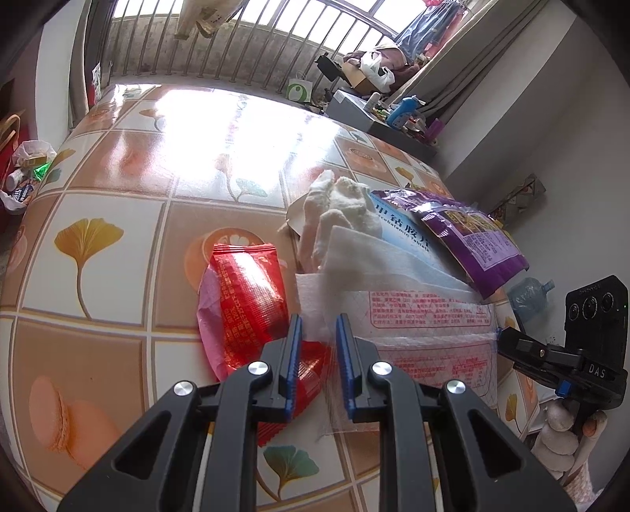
nearest pick (the surface at <179, 357>, the surface at <399, 393>)	The surface at <399, 393>
pixel of the desk	<118, 205>
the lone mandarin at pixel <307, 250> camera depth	Not in view
